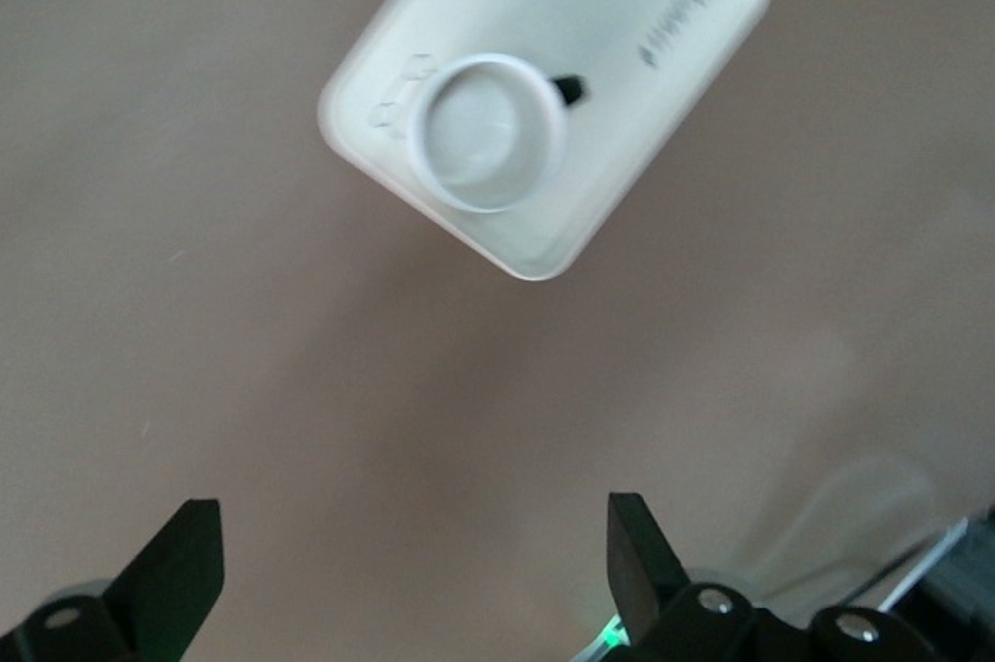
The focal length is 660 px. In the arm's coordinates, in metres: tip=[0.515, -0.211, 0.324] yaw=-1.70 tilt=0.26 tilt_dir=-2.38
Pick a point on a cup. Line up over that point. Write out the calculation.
Cup: pixel (494, 132)
Where the gripper would land: (351, 240)
Offset right in the image ≈ 0.108 m
Offset up in the image ≈ 0.075 m
Image right, in the arm's axes = (cos(yaw), sin(yaw)) = (cos(-1.70), sin(-1.70)) = (-0.129, -0.992)
Image up, in the arm's axes = (-sin(yaw), cos(yaw)) = (0.992, -0.129)
Move = offset right · image right + offset up · image up = 0.108 · (-0.129, -0.992) + 0.075 · (0.992, -0.129) = (0.060, -0.117) m
New position = tip + move = (0.515, -0.211) + (0.060, -0.117) = (0.575, -0.328) m
Distance to move = √(0.060² + (-0.117)²) = 0.131 m
Lined up already (within 0.02 m)? 0.131 ≥ 0.02, so no
